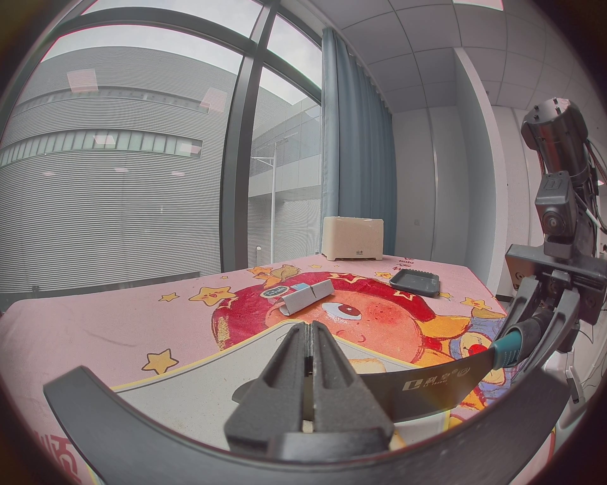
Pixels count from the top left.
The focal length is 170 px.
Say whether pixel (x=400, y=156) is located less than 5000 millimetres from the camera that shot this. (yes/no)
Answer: yes
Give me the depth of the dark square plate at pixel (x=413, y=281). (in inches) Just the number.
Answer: 14.2
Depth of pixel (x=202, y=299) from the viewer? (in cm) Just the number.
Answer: 24.4
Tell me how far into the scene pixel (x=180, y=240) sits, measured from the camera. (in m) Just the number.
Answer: 0.623
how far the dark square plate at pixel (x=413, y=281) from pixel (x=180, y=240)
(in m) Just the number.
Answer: 0.858
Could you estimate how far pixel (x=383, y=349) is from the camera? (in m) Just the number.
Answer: 0.151
